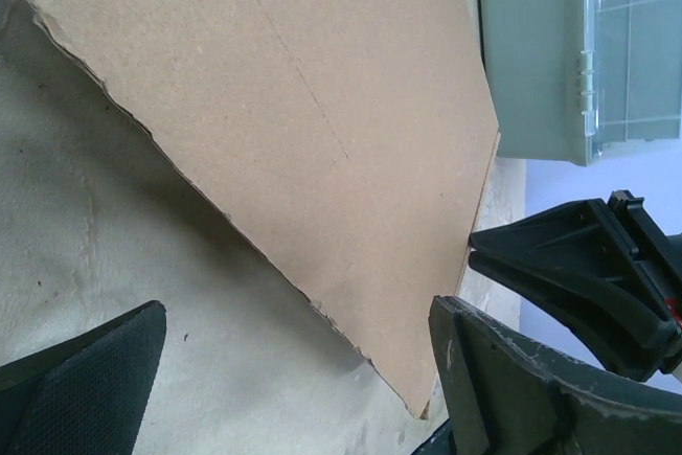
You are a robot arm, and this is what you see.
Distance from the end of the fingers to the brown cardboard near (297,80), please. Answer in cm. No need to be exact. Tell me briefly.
My estimate: 8 cm.

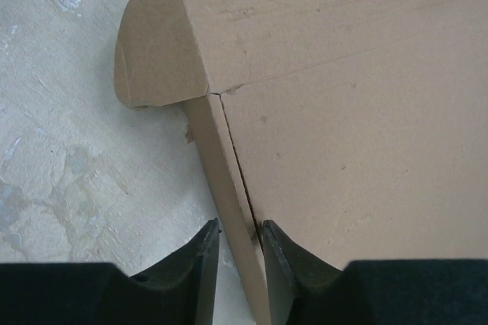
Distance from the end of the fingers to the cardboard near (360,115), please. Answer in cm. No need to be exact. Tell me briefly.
My estimate: 9 cm.

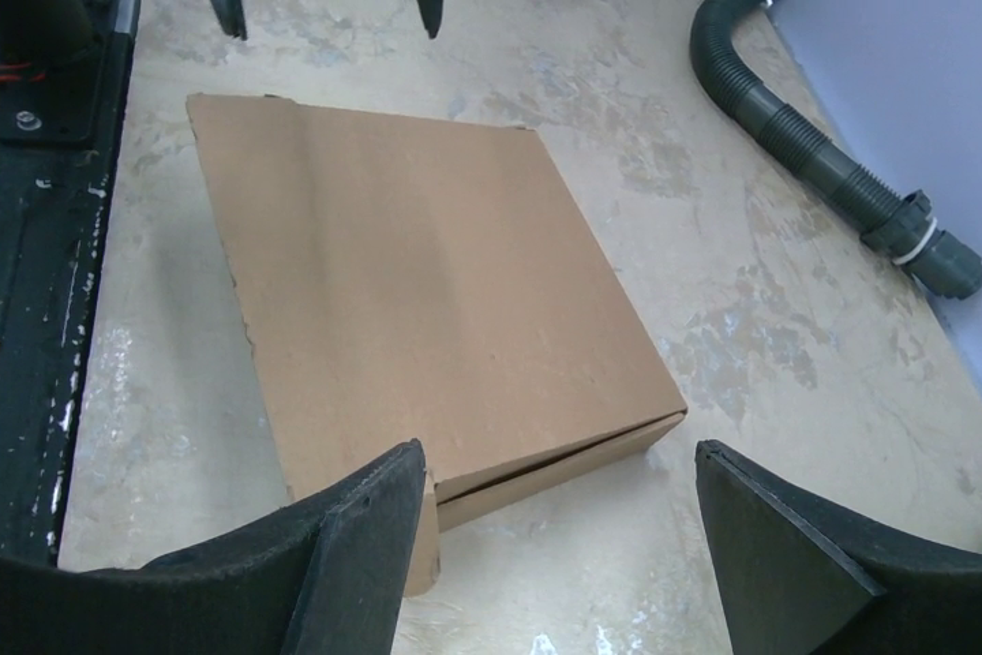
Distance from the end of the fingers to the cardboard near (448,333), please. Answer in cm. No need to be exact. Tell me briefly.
My estimate: 20 cm.

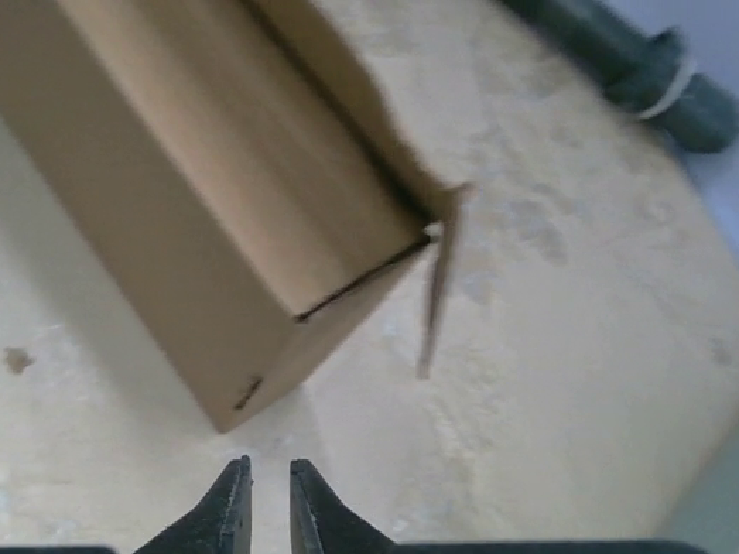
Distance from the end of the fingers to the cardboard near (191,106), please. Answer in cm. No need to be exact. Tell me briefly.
My estimate: 12 cm.

